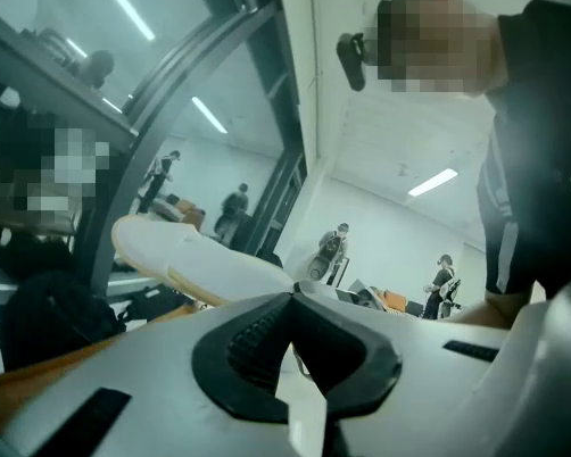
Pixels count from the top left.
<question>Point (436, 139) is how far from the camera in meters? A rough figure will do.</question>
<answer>1.6 m</answer>
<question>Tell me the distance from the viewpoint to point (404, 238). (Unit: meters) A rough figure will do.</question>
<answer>3.6 m</answer>
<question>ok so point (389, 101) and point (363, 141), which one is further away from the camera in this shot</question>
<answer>point (363, 141)</answer>
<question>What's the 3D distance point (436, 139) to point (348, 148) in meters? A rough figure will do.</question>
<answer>1.5 m</answer>
